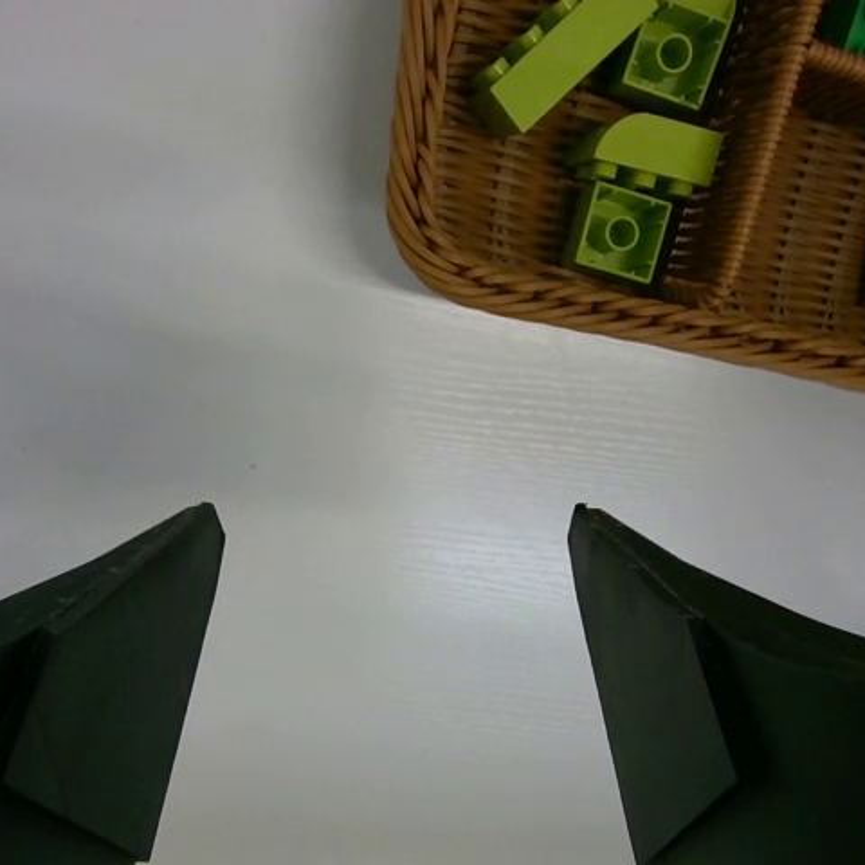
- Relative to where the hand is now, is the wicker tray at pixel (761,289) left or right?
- My answer: right.
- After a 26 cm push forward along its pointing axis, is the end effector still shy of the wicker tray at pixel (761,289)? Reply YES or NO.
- NO
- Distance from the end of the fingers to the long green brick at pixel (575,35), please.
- 18.9 cm in a straight line.
